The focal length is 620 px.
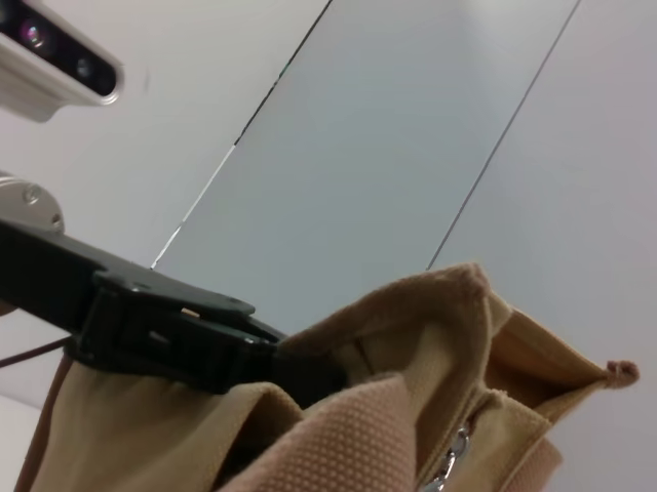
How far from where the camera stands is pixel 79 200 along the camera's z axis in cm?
79.0

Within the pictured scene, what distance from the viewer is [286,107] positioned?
0.87 m

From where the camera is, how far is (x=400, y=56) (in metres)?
0.81

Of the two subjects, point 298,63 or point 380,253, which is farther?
point 298,63

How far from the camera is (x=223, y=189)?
33.99 inches

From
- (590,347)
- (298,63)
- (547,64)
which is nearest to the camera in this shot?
(590,347)

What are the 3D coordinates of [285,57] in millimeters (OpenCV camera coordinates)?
(-73, -280, 919)

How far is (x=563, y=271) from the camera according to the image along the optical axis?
1.941 ft

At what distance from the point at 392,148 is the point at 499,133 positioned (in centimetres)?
12.7

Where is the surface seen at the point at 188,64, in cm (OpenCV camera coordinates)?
(-19.4, -24.2, 82.4)

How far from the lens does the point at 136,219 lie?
2.767ft

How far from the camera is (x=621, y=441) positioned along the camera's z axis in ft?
1.66

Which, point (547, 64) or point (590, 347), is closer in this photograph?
point (590, 347)

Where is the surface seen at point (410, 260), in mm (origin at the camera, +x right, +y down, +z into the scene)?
(81, 14, 670)

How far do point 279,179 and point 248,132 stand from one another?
11.3 centimetres

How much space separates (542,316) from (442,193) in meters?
0.18

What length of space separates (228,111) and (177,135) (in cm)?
8.3

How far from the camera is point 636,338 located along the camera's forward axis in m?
0.54

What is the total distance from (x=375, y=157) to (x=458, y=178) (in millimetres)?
116

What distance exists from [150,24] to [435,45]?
1.174 feet

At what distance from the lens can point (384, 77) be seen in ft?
2.65

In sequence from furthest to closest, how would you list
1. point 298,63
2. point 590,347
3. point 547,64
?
point 298,63, point 547,64, point 590,347

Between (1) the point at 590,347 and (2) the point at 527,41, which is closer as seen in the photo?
(1) the point at 590,347
